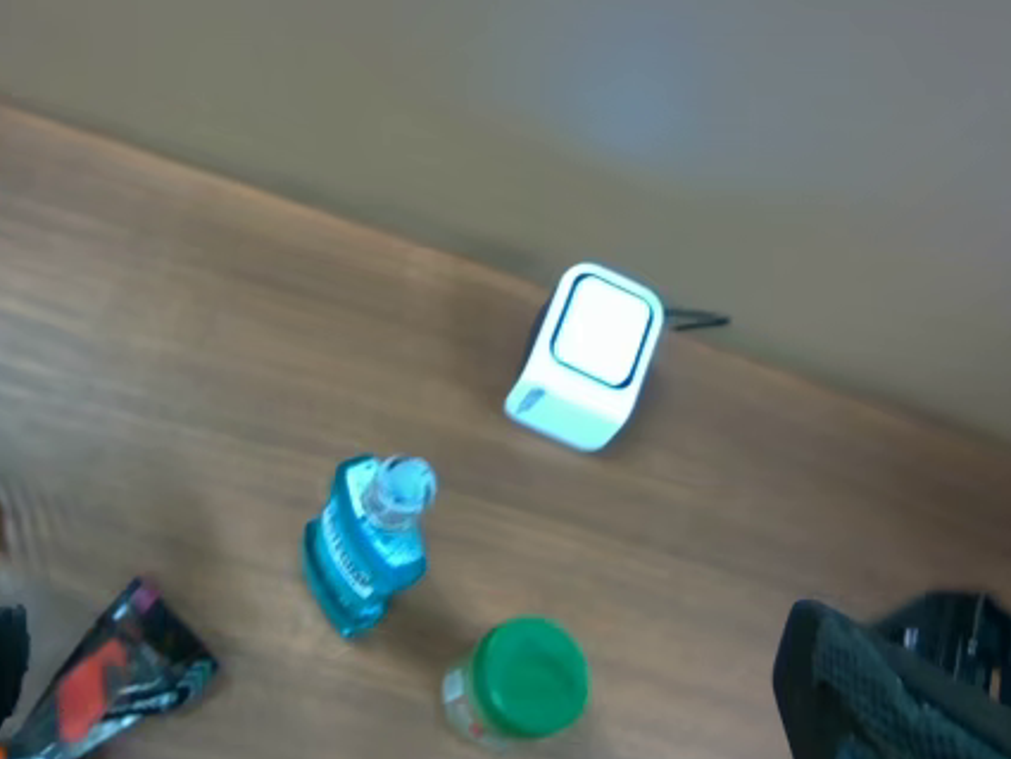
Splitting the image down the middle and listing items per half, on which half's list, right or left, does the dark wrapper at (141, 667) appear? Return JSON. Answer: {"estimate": "left"}
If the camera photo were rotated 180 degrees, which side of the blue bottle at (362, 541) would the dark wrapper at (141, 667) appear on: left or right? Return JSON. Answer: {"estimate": "right"}
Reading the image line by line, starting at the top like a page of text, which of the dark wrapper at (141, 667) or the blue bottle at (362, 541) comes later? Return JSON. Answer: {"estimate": "the dark wrapper"}
